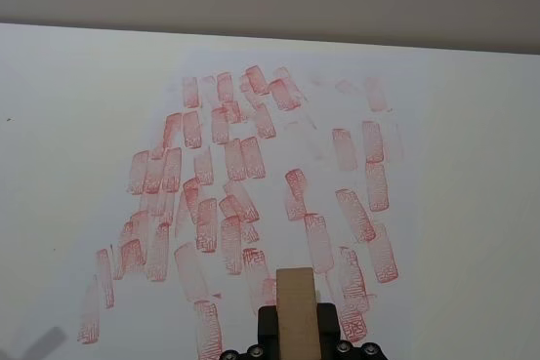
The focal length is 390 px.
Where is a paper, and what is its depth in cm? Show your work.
Location: (275, 161)
Edges: (86, 227), (415, 246)
Apparent size = √((415 - 86)² + (246 - 227)²) = 330 px
Physical size ≈ 20.8 cm
Depth = focal length × physical size / apparent size = 390 × 20.8 / 330 = 24.6 cm
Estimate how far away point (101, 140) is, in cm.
29.5
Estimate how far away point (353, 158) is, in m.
0.26
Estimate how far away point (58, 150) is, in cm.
29.4
